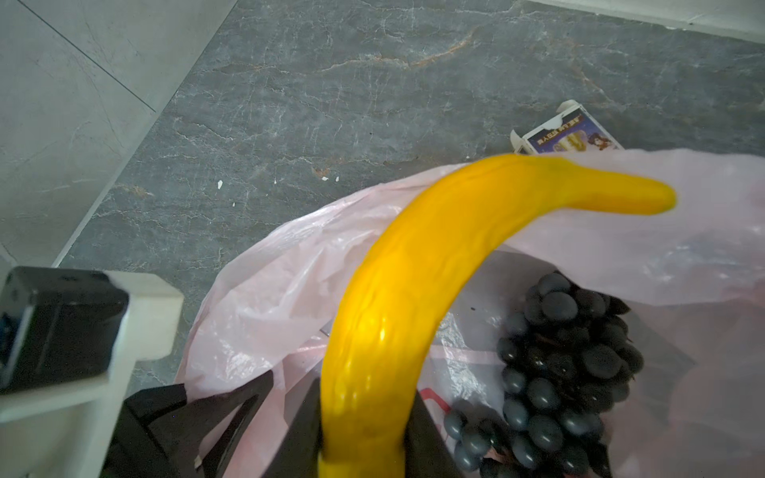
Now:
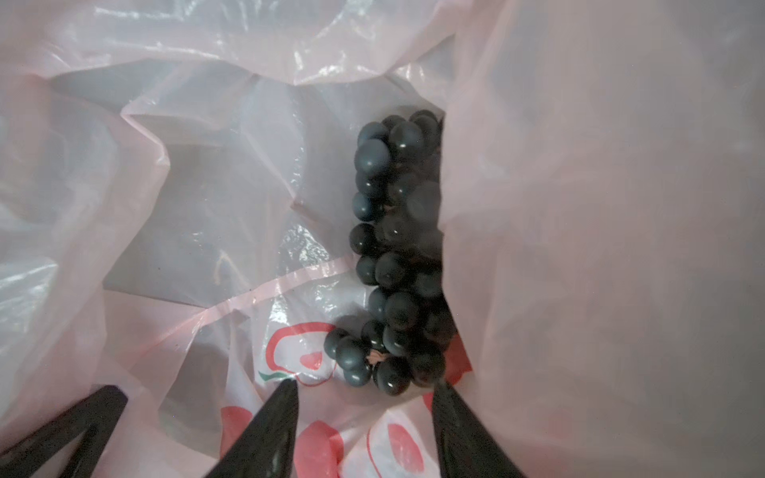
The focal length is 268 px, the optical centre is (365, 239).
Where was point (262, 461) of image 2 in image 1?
on the gripper
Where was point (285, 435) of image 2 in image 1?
on the gripper
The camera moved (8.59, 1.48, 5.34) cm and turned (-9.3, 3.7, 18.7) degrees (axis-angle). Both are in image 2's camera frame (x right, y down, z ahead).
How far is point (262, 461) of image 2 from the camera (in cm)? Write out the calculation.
In image 1: it moves with the camera, so can't triangulate
Estimated depth: about 6.2 cm
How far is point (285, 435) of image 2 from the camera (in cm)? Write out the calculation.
In image 1: it moves with the camera, so can't triangulate
Estimated depth: about 7.8 cm
